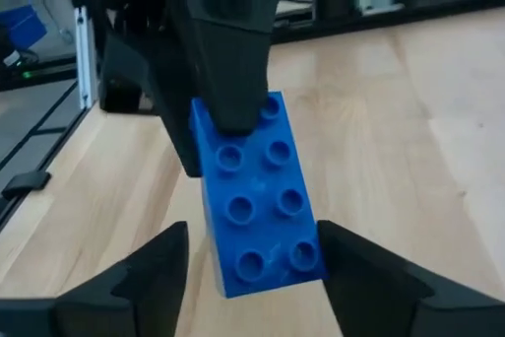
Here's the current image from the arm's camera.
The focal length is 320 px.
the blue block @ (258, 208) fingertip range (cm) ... 1.6
